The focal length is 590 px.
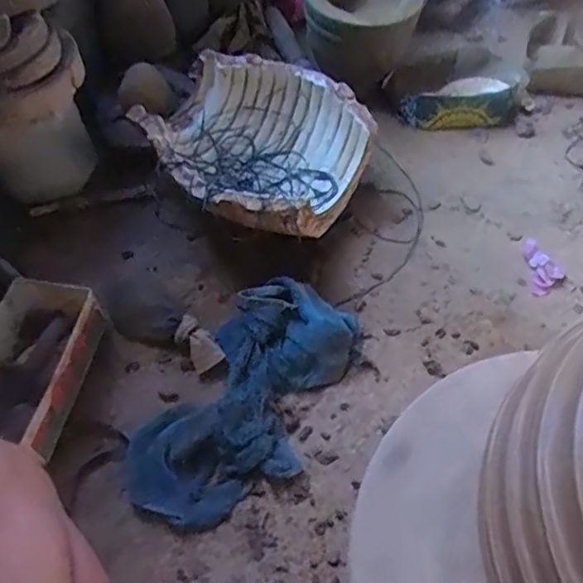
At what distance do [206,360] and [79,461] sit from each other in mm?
214

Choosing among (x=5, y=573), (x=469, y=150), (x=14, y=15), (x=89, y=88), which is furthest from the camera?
(x=469, y=150)

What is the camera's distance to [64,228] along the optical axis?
1.044 m

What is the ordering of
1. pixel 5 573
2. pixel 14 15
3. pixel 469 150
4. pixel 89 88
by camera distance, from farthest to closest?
pixel 469 150, pixel 89 88, pixel 14 15, pixel 5 573

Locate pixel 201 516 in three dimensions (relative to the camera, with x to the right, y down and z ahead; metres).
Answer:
(-0.115, 0.288, 0.762)

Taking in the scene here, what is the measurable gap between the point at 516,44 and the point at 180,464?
112.0cm

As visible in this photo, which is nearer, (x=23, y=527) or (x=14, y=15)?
(x=23, y=527)

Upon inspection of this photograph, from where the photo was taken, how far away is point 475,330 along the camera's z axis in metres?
0.912

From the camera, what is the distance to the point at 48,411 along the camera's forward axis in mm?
757

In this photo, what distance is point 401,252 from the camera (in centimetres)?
98.5

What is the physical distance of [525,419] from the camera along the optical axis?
338mm

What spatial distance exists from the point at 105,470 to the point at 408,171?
2.297 feet

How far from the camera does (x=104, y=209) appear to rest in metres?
1.050

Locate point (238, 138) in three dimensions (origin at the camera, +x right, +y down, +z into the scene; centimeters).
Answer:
(-9.3, -26.5, 102.9)

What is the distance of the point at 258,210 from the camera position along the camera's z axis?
829mm

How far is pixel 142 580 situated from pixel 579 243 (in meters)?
0.833

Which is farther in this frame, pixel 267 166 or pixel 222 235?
pixel 267 166

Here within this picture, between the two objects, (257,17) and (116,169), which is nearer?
(116,169)

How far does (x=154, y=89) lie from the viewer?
1070mm

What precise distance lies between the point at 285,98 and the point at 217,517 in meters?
0.669

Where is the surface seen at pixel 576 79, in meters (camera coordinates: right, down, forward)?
(0.562, -0.417, 1.171)

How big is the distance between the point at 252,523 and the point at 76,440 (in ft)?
0.840

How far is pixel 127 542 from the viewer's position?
2.444 ft
